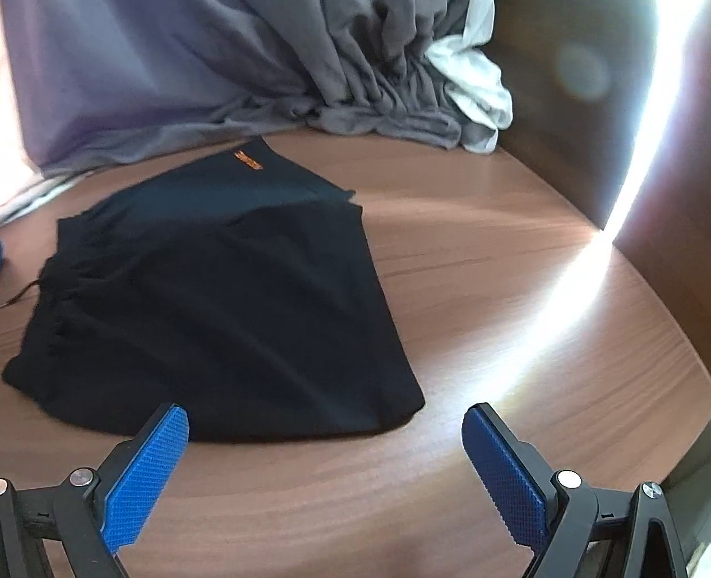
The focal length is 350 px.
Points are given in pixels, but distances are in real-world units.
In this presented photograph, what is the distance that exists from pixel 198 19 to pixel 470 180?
1.463ft

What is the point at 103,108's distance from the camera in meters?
0.355

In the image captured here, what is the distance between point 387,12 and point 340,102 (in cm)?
18.0

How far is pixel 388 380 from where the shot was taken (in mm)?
200

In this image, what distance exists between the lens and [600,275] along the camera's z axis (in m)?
0.304

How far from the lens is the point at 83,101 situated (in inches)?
12.81

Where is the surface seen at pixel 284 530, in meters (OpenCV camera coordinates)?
(-0.035, 0.127, 0.146)

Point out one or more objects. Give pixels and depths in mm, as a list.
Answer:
- white cloth [475, 78]: 433 mm

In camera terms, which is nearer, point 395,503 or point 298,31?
point 395,503

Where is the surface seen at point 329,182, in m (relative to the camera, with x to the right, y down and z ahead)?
(-0.029, -0.127, 0.394)

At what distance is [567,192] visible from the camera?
1.346 ft

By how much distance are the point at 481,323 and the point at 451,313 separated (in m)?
0.025

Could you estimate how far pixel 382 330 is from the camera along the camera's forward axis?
223 mm

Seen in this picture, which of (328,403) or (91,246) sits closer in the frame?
(328,403)

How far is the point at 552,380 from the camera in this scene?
0.218m

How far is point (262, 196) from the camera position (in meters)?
0.358

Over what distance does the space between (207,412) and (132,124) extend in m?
0.507

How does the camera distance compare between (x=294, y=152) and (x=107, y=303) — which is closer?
(x=107, y=303)
